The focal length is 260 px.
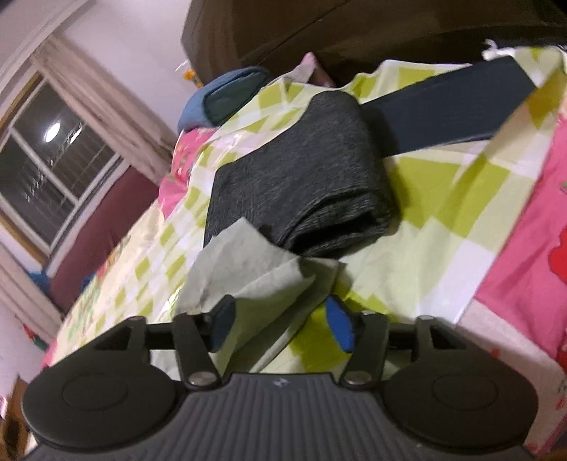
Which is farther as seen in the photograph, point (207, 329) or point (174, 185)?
point (174, 185)

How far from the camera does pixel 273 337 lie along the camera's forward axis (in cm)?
18.2

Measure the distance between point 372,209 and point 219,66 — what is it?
1.073 metres

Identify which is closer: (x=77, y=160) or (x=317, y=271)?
(x=317, y=271)

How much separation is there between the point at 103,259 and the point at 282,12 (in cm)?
226.9

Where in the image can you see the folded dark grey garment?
[301,188]

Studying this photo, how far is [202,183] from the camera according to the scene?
23.71 inches

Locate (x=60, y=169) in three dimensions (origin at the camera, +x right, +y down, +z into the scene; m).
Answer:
(-2.154, -0.687, 1.854)

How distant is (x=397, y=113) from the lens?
0.256m

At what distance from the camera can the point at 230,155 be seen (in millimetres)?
527

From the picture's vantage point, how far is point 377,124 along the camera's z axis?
0.894 ft

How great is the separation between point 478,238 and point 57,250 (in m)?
2.894

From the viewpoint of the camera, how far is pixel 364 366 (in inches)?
2.39

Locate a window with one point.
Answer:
(46, 156)

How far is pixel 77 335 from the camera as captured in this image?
701 mm

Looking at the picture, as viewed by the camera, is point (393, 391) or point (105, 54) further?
point (105, 54)

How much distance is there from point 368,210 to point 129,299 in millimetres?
606

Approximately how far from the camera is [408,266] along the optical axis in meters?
0.143

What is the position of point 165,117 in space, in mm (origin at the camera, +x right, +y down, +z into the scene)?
(-1028, -1095, 2039)
